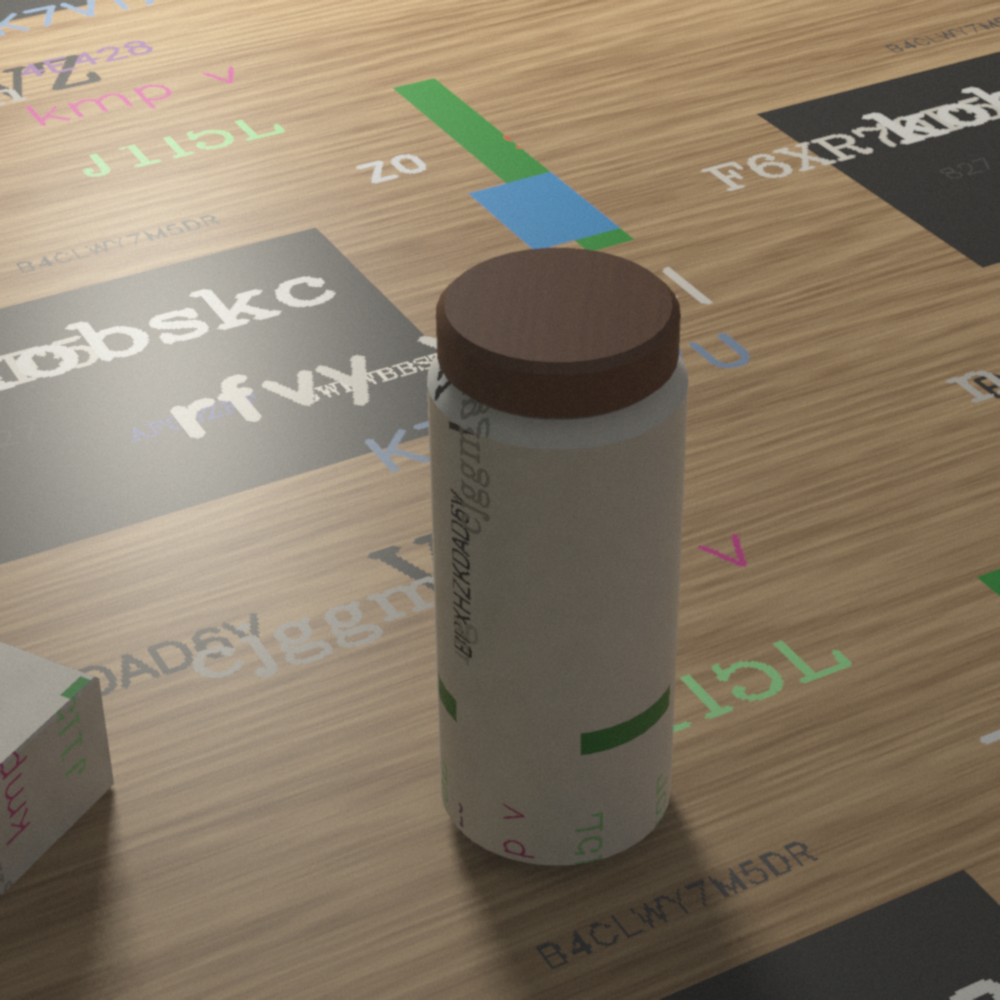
From the viewpoint of this photo, the jar near [556, 550] is 0.524 m away.
From the viewpoint of this photo, pixel [86, 778] is 0.602 m away.
From the viewpoint of this photo, pixel [495, 746] is 0.563 m away.
From the viewpoint of this photo, pixel [463, 586] is 0.542 m away.
From the viewpoint of this photo, pixel [565, 574] is 0.528 m away.
From the viewpoint of this photo, pixel [589, 503] is 0.517 m away.
